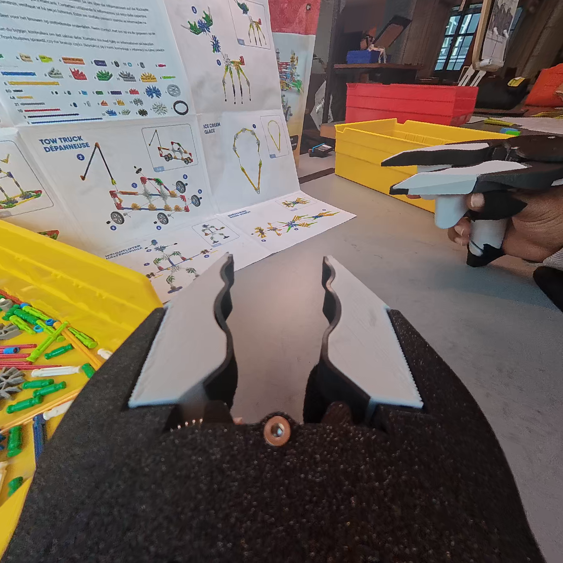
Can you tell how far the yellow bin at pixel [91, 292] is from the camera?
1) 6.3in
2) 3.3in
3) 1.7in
1)
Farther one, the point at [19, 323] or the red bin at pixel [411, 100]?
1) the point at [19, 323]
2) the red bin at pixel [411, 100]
2)
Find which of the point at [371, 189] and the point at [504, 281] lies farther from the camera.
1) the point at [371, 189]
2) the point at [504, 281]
1)
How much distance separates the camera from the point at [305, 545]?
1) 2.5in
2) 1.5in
2)
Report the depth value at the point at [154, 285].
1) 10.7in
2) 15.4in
1)
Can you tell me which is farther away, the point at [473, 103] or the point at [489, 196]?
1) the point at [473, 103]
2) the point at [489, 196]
1)
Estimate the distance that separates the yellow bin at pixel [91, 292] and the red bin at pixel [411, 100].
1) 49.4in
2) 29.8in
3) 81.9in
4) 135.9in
2)
